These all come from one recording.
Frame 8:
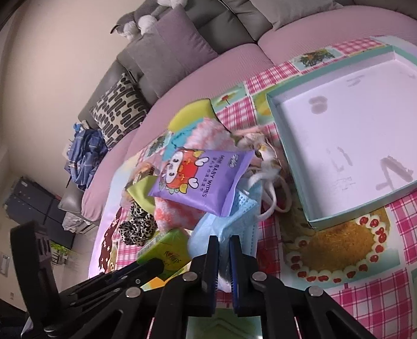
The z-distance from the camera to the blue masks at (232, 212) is 12.5 cm.
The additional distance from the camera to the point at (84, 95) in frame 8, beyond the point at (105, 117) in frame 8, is 30.4 cm.
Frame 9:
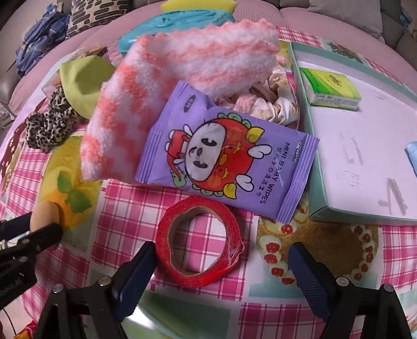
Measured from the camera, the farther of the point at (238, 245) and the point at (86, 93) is the point at (86, 93).
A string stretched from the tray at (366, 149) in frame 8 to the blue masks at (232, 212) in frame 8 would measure 16.6 cm.
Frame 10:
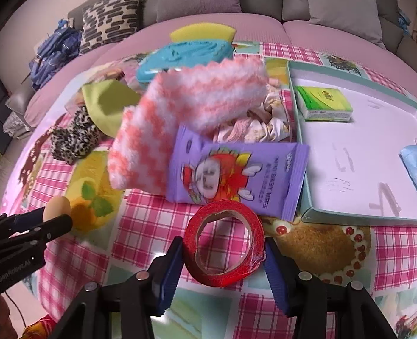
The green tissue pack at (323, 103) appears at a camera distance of 16.8 cm.
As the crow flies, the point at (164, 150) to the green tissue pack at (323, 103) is 17.6 cm.
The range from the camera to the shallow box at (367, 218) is 9.6 cm.
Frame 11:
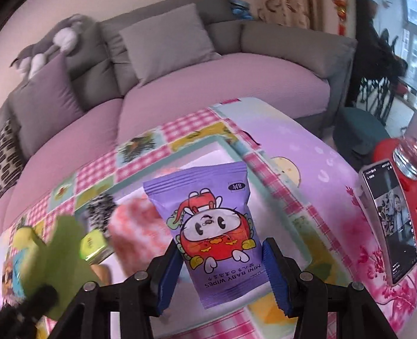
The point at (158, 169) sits 29.0 cm from the camera.
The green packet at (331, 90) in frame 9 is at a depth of 12.7 cm.
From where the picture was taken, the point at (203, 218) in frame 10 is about 11.6 cm away.
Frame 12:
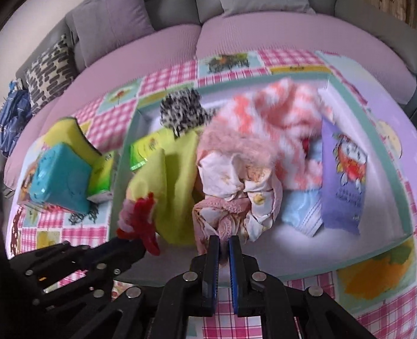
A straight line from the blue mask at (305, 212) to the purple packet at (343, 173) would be 4.6 cm long.
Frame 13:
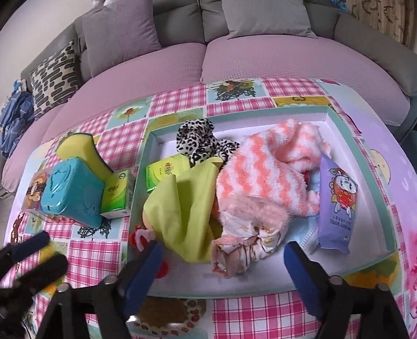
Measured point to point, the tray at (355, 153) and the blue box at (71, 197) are 37.0 cm apart.
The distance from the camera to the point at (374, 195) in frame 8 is 11.9 cm.
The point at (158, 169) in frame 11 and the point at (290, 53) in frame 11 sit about 76.7 cm from each other.
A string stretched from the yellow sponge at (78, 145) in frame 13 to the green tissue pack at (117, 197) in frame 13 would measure 9.8 cm.
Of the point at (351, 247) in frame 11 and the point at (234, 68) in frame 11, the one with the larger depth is the point at (234, 68) in frame 11.
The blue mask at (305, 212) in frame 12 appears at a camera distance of 12.6 cm.
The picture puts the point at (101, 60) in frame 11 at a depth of 75.4 cm.
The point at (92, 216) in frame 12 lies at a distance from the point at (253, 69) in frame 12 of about 34.7 cm.
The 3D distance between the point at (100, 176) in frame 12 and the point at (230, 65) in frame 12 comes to 28.6 cm.
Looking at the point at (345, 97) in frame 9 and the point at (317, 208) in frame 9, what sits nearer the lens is the point at (317, 208) in frame 9.
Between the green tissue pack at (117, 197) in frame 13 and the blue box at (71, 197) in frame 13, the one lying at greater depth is the green tissue pack.
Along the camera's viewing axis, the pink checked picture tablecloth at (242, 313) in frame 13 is 13.8 cm out.
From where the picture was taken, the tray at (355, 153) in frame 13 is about 18.6 cm away.
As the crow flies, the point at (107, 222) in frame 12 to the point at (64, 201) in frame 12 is 6.9 cm.
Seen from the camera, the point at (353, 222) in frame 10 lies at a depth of 11.0 cm.
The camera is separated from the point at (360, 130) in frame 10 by 16.8 cm.
